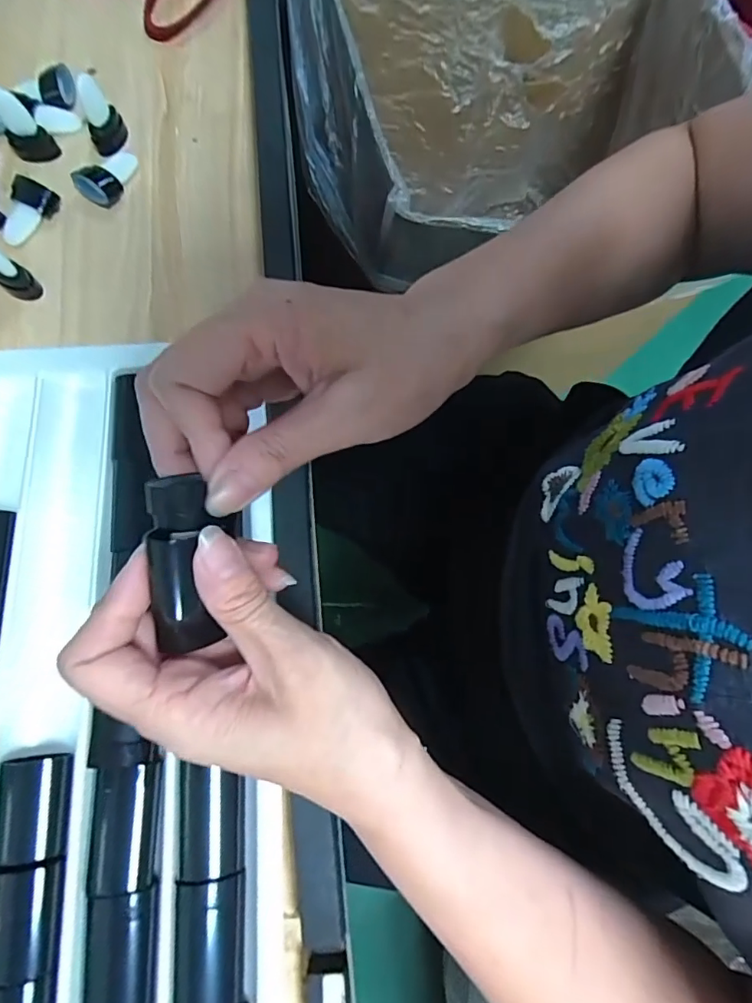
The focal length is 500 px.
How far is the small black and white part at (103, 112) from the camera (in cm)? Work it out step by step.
Opposite edges: (80, 73), (118, 152)
Physical span ≈ 6.7 cm
Span in pixels = √((118 - 80)² + (152 - 73)²) = 88 px
Distance from the camera = focal length · physical span / span in pixels = 500 · 6.7 / 88 = 38.1 cm
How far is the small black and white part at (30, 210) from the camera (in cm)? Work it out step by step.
Opposite edges: (41, 184), (10, 245)
Physical span ≈ 5.1 cm
Span in pixels = √((41 - 10)² + (245 - 184)²) = 68 px
Distance from the camera = focal length · physical span / span in pixels = 500 · 5.1 / 68 = 37.5 cm
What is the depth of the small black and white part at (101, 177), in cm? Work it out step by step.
Opposite edges: (74, 187), (138, 161)
Physical span ≈ 5.3 cm
Span in pixels = √((138 - 74)² + (187 - 161)²) = 69 px
Distance from the camera = focal length · physical span / span in pixels = 500 · 5.3 / 69 = 38.4 cm
